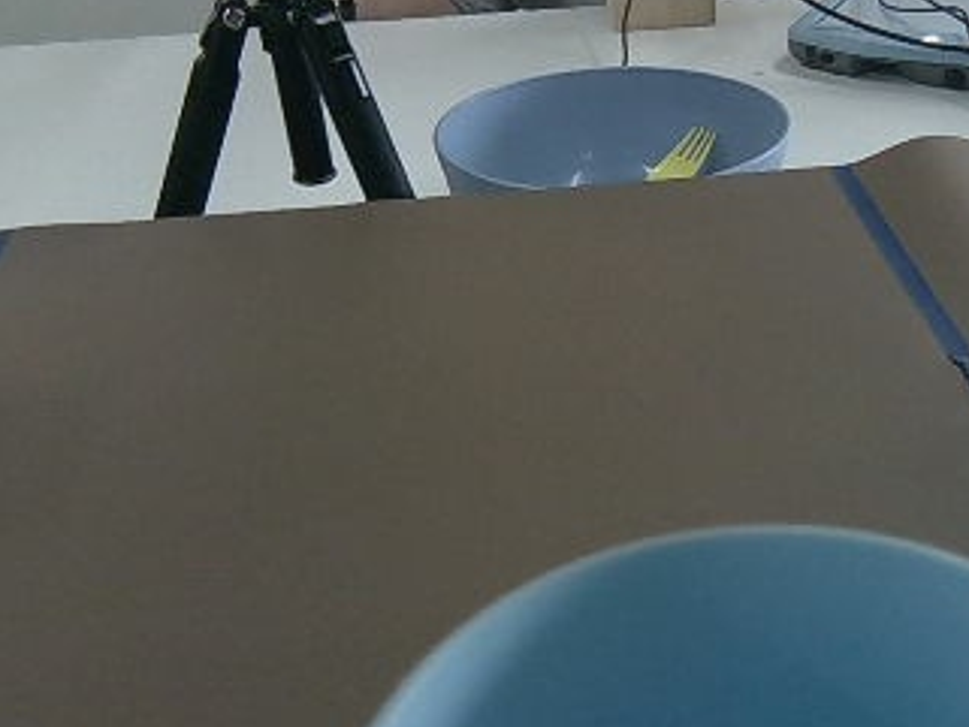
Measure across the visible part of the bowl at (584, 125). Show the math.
Actual size ≈ 19.7 cm
Edges: (435, 141), (784, 110)
Apparent size = √((784 − 435)² + (141 − 110)²) = 350 px
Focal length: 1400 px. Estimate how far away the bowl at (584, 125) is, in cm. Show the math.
Distance from the camera = focal length × actual size / apparent size = 1400 × 19.7 / 350 = 78.8 cm
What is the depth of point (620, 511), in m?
0.45
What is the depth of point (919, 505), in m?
0.45
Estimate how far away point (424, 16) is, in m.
1.36
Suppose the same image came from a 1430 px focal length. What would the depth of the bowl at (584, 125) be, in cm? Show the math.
Distance from the camera = focal length × actual size / apparent size = 1430 × 19.7 / 350 = 80.5 cm
